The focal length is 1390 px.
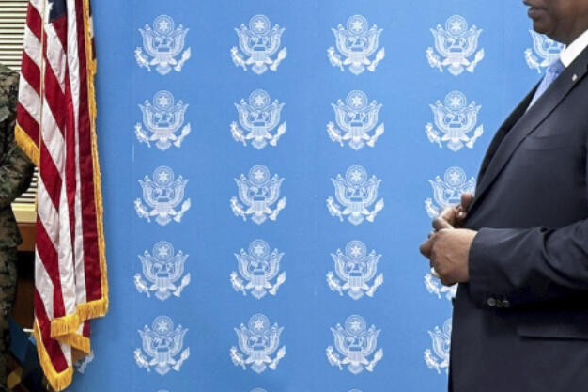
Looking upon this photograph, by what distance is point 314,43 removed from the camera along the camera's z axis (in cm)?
466

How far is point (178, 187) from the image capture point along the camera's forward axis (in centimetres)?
469

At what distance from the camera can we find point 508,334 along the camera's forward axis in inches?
87.7

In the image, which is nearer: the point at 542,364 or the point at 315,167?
the point at 542,364

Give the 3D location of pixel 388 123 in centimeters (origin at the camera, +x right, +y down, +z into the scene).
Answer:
(32, -24, 468)

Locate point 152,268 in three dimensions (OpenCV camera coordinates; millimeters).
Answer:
(-480, 246, 4705)

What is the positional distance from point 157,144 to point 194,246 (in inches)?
14.6

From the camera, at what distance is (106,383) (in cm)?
472

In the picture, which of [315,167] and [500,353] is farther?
[315,167]

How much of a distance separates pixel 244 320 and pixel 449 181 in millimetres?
832

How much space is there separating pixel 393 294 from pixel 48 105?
1.31 meters

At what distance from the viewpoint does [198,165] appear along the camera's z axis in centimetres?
469

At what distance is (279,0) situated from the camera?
4.63 meters

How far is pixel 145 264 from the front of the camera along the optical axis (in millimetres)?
4703

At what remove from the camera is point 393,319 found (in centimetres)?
470

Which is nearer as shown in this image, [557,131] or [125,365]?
[557,131]

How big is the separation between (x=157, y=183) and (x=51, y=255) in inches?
17.0

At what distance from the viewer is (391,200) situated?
468 cm

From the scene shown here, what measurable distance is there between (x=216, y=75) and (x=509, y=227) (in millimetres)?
2559

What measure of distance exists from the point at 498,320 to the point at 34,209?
157 inches

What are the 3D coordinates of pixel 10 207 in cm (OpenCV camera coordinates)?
(-102, 4, 496)
